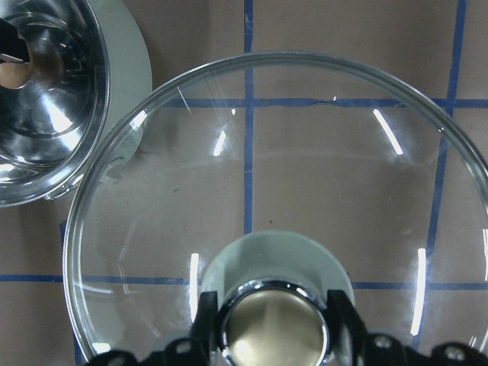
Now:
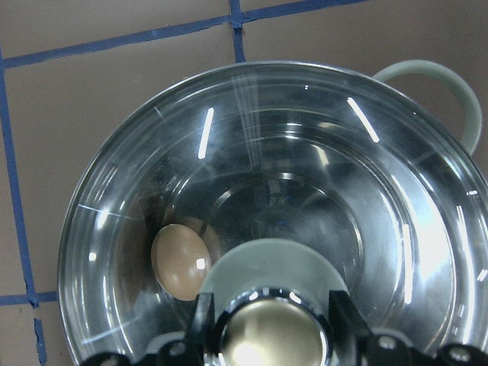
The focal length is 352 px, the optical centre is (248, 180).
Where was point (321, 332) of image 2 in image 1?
moved
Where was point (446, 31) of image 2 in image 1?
out of view
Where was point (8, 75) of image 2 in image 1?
out of view
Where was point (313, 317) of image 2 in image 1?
moved
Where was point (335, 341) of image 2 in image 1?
on the gripper
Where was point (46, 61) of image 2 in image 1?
out of view
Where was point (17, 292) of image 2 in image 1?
out of view
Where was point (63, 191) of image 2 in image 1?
out of view
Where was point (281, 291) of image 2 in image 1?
moved
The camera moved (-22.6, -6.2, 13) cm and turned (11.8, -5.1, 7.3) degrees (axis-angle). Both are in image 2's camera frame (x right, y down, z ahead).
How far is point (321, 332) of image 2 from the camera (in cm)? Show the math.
In image 1: it moved, so can't triangulate
Depth by eye: about 13.6 cm
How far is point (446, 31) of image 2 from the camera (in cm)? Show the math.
In image 1: out of view, so can't triangulate
Depth by eye: about 30.1 cm
